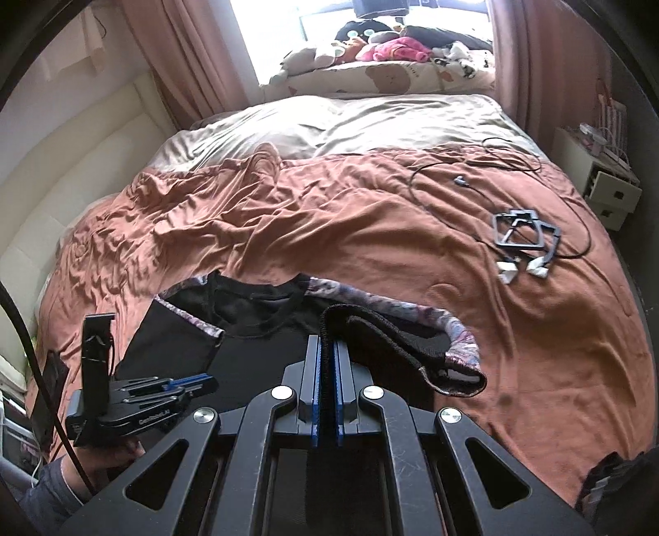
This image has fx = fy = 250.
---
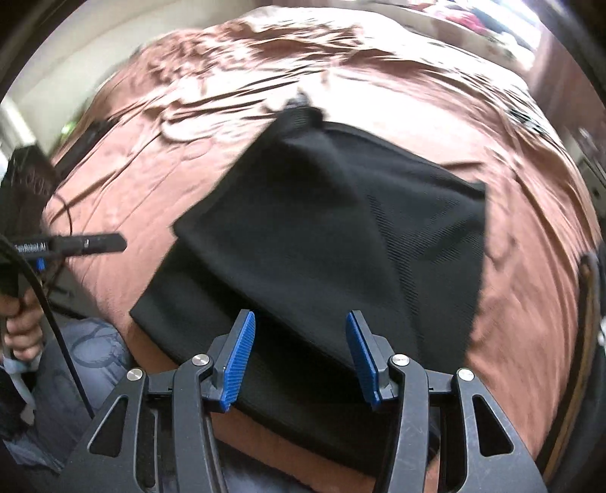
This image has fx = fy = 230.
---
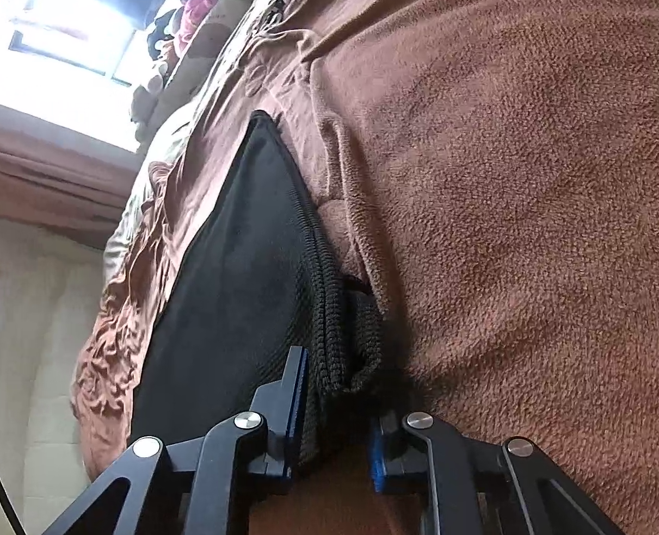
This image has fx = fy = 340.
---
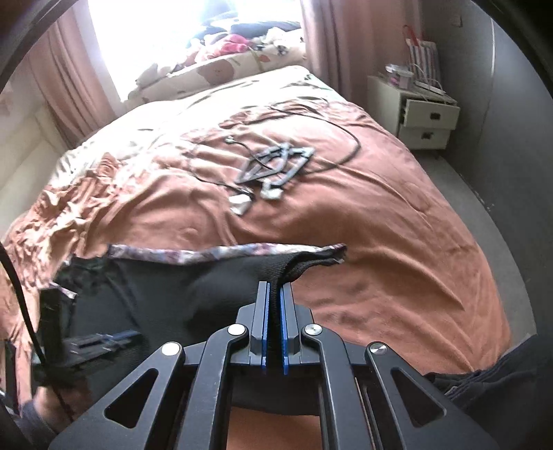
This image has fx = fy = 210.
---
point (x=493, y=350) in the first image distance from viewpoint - 26 cm
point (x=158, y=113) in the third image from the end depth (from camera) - 39 cm
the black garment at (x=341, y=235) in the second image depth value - 18 cm
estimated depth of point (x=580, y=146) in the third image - 8 cm
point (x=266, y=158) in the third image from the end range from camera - 19 cm
